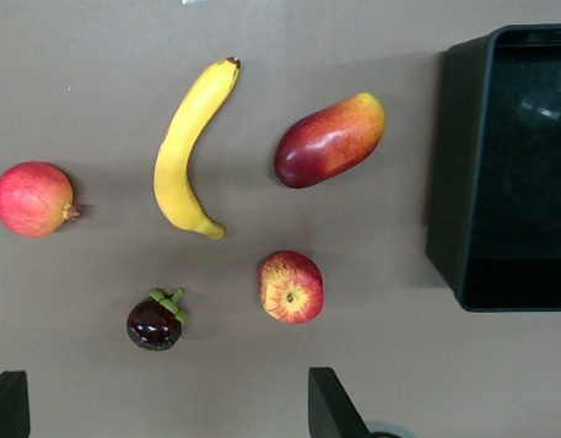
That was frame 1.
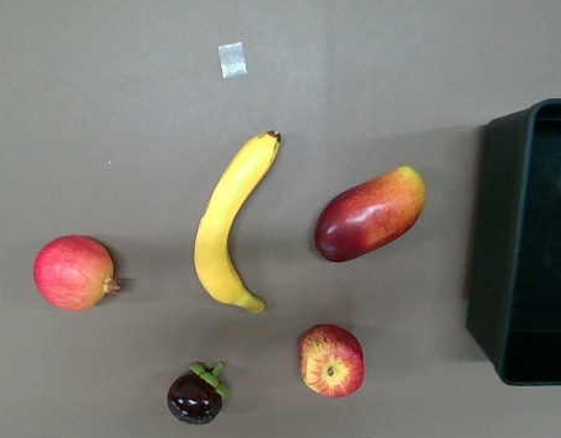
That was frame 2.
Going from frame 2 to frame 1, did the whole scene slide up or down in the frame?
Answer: up
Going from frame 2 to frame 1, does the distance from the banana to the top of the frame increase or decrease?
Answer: decrease
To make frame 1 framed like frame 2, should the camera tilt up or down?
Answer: up
